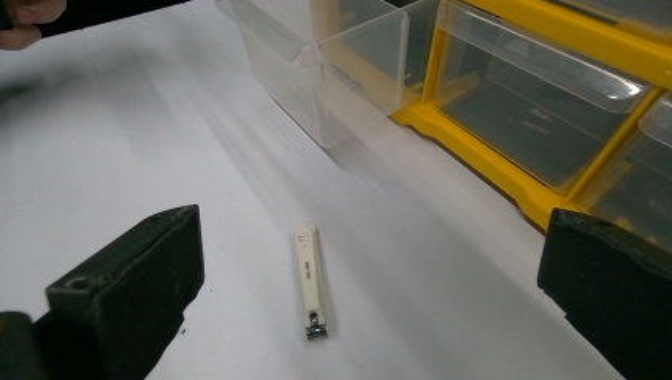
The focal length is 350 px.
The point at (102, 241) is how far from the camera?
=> 230 mm
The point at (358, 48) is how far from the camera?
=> 201 mm
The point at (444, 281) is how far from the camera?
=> 203 mm
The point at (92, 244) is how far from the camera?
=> 229 mm
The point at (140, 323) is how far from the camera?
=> 65 mm
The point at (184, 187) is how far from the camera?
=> 257 mm
